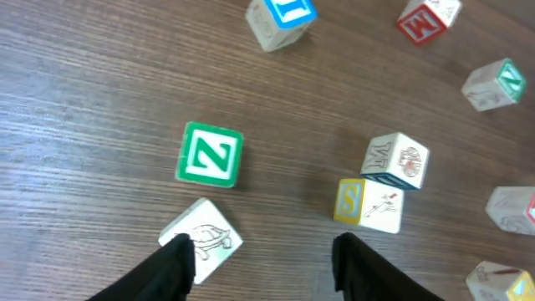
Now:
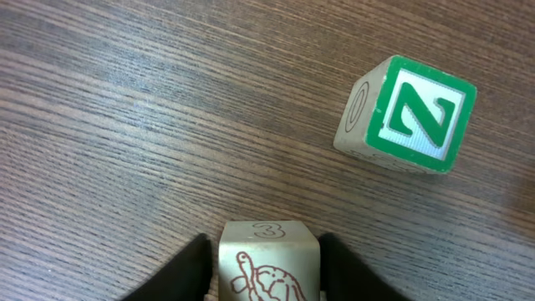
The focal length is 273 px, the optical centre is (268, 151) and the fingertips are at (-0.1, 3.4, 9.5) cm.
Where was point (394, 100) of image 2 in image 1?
[194, 148]
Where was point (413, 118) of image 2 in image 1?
[207, 157]
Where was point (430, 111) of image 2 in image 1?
[215, 152]
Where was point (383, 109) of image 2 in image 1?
[187, 155]
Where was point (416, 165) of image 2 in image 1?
[213, 184]
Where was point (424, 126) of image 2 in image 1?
[214, 161]
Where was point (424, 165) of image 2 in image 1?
[217, 184]
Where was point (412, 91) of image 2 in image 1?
[204, 142]
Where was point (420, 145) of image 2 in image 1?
[213, 173]
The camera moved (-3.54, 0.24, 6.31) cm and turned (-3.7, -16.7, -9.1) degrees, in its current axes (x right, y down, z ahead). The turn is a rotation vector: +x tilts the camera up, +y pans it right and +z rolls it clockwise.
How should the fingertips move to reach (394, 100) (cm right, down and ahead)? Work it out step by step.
In image 1: (194, 148)
Lens distortion: small
Without the rotation = (194, 148) rotated by (3.7, 16.7, 9.1) degrees = (278, 126)
Disparity in x = 278 - 394 = -116 px
Pixels from centre = 278 - 268 = 10 px
Depth = (focal length * move right - pixels from centre * move ahead) / disparity = (273 * (-3.54) - 10 * 6.31) / (-116) = (-966.42 - 63.1) / (-116) = -1029.52 / (-116) = 8.9 cm
Right of the camera = (x - centre x) * depth / focal length = (394 - 268) * 8.9 / 273 = 4.1 cm
Down from the camera = (y - centre y) * depth / focal length = (100 - 151) * 8.9 / 273 = -1.7 cm
Offset = (right, down, depth) - fingertips = (4.1, -1.7, 8.9) - (-0.1, 3.4, 9.5) = (4.2, -5.1, -0.6) cm
Between the fingers? no
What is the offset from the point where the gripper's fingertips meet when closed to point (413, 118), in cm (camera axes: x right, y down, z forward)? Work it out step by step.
In image 1: (207, 157)
Lens distortion: small
Without the rotation = (207, 157) rotated by (3.7, 16.7, 9.1) degrees = (288, 136)
Disparity in x = 288 - 413 = -125 px
Pixels from centre = 288 - 268 = 20 px
Depth = (focal length * move right - pixels from centre * move ahead) / disparity = (273 * (-3.54) - 20 * 6.31) / (-125) = (-966.42 - 126.2) / (-125) = -1092.62 / (-125) = 8.7 cm
Right of the camera = (x - centre x) * depth / focal length = (413 - 268) * 8.7 / 273 = 4.6 cm
Down from the camera = (y - centre y) * depth / focal length = (118 - 151) * 8.7 / 273 = -1.1 cm
Offset = (right, down, depth) - fingertips = (4.6, -1.1, 8.7) - (-0.1, 3.4, 9.5) = (4.7, -4.5, -0.8) cm
Between the fingers? no
